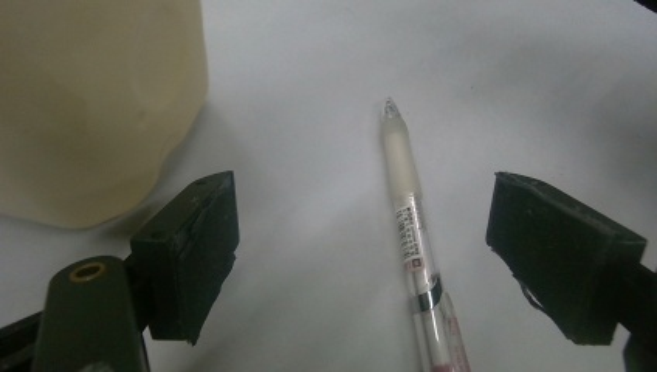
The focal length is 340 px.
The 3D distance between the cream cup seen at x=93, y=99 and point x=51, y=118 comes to 0.9 cm.
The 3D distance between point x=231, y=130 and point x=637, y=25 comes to 32.8 cm.
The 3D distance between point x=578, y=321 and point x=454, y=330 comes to 4.9 cm.
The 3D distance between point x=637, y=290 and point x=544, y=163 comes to 12.4 cm.
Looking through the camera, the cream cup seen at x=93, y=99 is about 7.3 cm away.
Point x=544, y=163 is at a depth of 16.8 cm.
